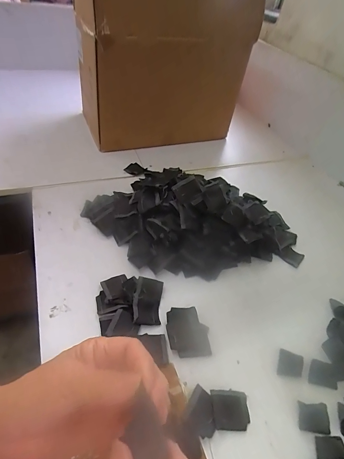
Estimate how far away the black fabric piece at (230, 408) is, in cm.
39.6
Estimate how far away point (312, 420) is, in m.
0.395
